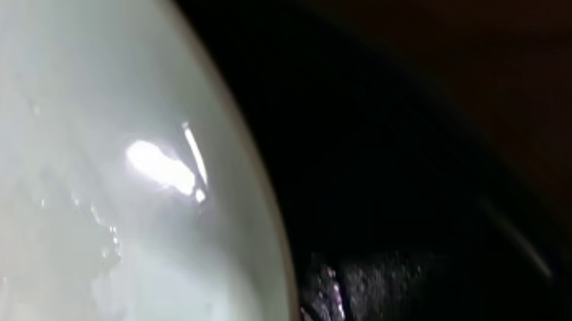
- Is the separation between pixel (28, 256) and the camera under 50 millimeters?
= Nope
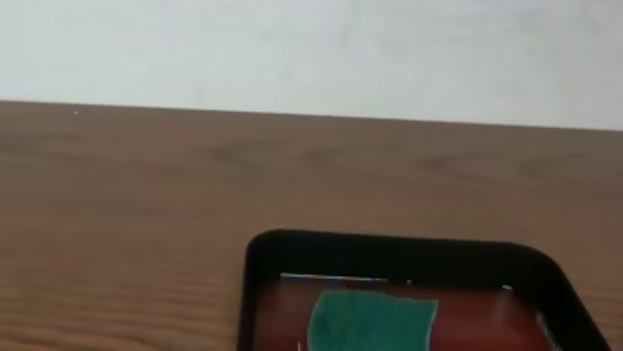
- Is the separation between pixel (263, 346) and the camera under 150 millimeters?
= Nope
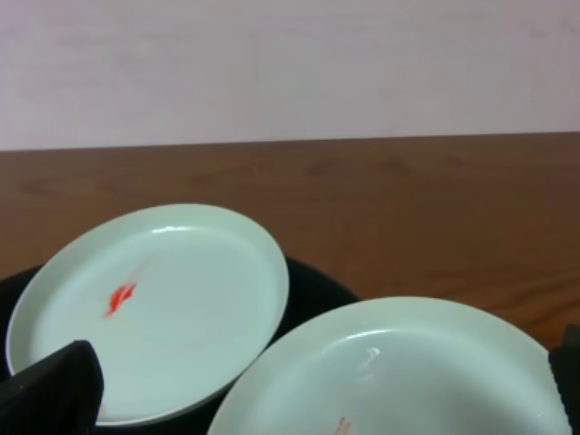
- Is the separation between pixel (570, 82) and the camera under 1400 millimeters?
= Yep
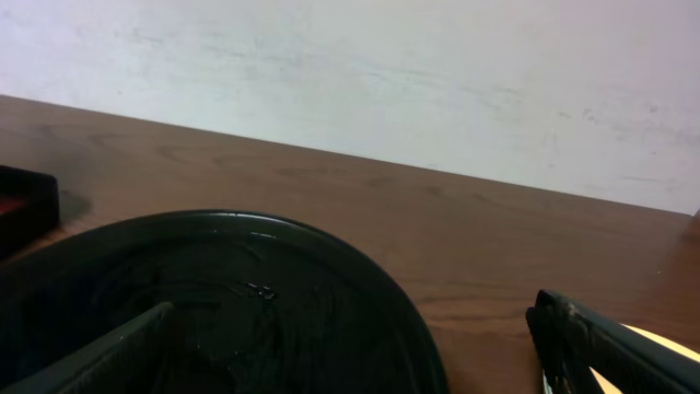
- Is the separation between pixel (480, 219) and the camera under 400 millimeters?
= Nope
